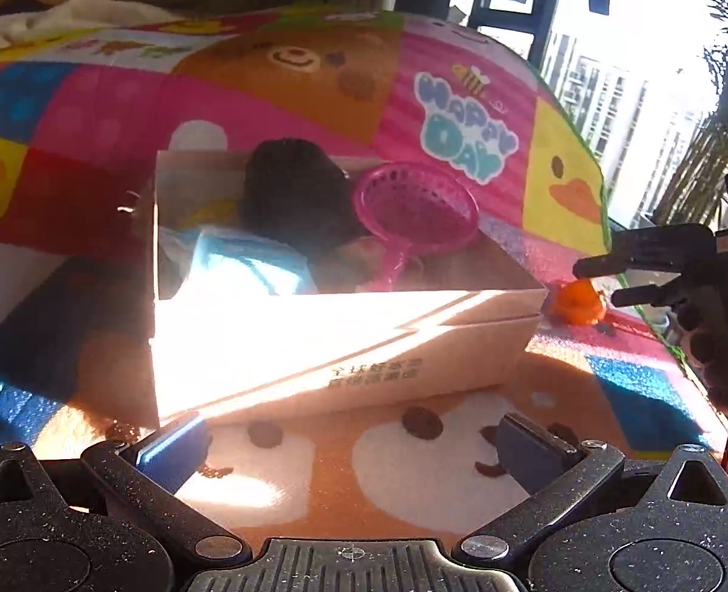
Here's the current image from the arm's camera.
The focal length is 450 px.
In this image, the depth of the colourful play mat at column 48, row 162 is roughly 296 millimeters.
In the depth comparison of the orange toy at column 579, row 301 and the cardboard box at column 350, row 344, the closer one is the cardboard box.
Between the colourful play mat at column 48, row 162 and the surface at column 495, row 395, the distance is 381 millimeters.
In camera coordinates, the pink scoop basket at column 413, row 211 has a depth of 292 millimeters.
